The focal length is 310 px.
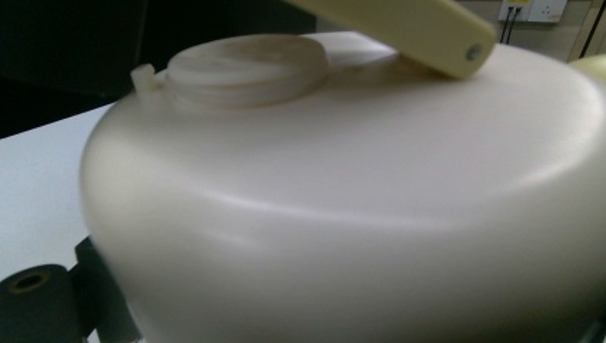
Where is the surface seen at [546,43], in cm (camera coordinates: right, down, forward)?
(82.0, -43.1, 103.0)

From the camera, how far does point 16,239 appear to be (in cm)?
18.8

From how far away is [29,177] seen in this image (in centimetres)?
24.5

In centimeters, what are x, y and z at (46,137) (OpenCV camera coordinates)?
(-25.5, -3.4, 30.7)

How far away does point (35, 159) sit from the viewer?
0.271 m

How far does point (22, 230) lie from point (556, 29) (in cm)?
138.0

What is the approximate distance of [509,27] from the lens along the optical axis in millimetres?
1061

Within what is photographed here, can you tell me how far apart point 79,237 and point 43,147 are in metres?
0.163

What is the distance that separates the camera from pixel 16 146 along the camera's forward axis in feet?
0.966

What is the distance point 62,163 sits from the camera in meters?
0.263

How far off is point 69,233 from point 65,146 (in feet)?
0.463

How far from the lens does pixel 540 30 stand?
102.3 cm

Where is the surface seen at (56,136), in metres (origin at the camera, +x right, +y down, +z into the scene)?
(-0.247, -0.036, 0.310)

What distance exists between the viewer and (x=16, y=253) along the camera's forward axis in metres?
0.177

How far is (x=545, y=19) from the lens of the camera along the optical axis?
0.993 m
